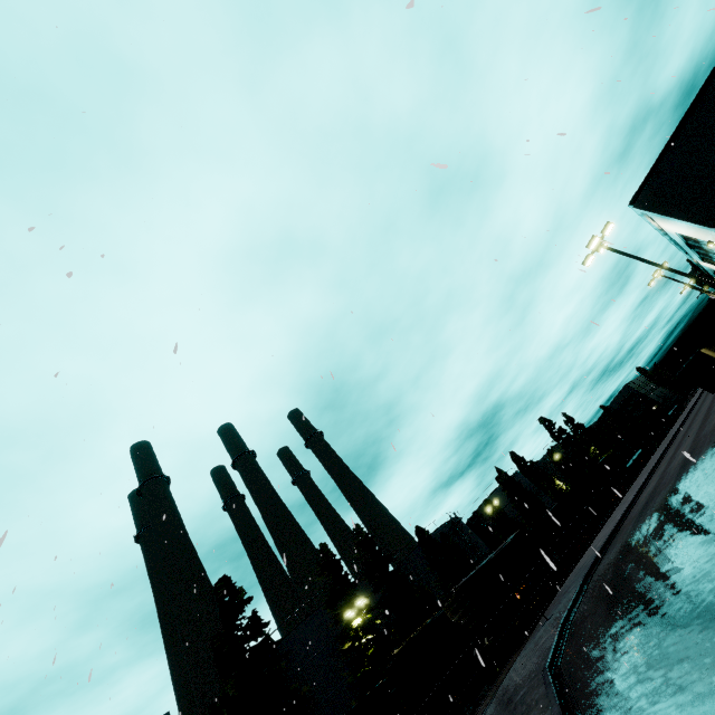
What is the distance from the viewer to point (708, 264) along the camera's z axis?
2939 cm

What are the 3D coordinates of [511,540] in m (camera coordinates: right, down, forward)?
(14.02, 16.67, 32.62)

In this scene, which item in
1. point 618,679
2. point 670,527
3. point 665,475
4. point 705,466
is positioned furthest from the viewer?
point 665,475

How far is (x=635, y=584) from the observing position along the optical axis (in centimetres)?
1373

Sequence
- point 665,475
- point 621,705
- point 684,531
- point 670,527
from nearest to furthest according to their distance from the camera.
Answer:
point 621,705
point 684,531
point 670,527
point 665,475

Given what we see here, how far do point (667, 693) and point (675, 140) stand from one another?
17.1 meters

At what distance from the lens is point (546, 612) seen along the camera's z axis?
25.1m

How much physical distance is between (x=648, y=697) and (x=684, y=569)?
528 centimetres

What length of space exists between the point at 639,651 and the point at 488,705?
1594 cm

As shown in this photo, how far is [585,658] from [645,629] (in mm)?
3660

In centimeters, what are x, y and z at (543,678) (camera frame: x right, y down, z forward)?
(691, 1193, 1328)

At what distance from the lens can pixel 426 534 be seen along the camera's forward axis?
153 ft

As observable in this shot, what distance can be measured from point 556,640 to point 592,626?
9.83 feet

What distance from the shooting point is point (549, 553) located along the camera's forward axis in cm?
3462

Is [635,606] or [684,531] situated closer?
[635,606]

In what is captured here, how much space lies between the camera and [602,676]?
985cm

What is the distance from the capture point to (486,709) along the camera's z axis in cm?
1938

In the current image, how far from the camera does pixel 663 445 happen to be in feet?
174

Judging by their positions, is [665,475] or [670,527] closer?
[670,527]

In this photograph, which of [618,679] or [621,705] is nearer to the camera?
[621,705]

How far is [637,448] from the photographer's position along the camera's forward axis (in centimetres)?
5678

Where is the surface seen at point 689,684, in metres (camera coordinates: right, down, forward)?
(5.91, 5.81, 6.36)

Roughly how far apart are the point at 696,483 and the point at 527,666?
12.2 metres
